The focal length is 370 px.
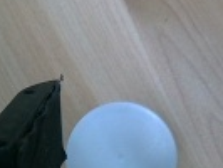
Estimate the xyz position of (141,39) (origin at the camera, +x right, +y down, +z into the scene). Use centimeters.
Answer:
(1.6, -2.3, 19.1)

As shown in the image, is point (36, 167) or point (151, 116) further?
point (151, 116)

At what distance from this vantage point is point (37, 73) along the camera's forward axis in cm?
19.1

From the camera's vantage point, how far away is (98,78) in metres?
0.19

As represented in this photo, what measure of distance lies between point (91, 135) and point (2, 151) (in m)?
0.08

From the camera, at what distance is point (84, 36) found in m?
0.19

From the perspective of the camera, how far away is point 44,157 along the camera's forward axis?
3.39 inches

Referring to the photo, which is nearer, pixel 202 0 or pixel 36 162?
pixel 36 162

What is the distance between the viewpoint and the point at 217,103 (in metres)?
0.19

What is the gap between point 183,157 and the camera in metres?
0.18

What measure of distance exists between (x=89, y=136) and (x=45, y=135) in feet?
0.19

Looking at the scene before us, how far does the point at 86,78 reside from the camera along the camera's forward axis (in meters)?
0.19

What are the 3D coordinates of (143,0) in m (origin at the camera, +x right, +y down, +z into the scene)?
(0.017, -0.044, 0.194)

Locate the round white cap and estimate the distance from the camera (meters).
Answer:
(119,157), 0.143 meters

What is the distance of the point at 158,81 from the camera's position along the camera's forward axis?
18.8 centimetres

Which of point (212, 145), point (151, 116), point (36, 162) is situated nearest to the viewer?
point (36, 162)
